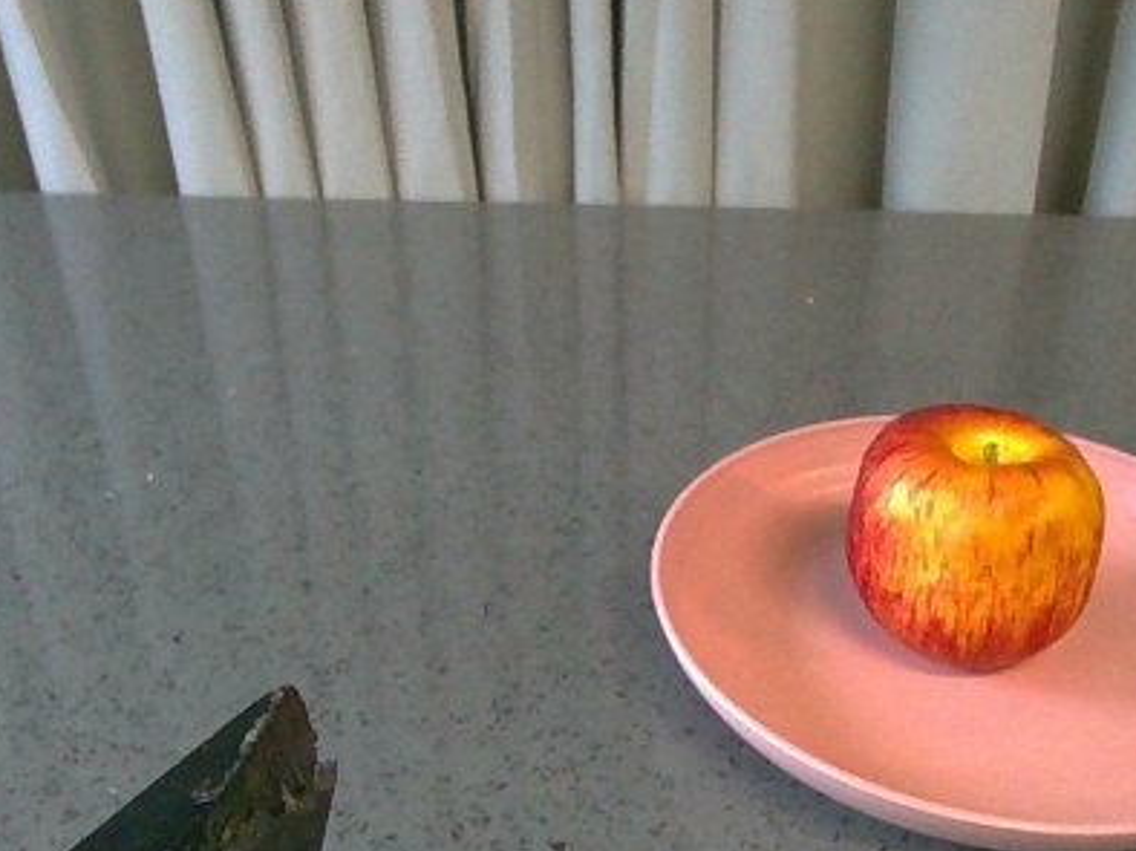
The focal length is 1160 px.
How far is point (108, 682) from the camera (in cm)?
33.2
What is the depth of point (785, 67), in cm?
68.6
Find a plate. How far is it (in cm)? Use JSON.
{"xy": [1125, 739], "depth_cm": 31.1}
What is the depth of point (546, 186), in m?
0.733
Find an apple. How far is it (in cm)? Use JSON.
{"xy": [978, 503], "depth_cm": 30.2}
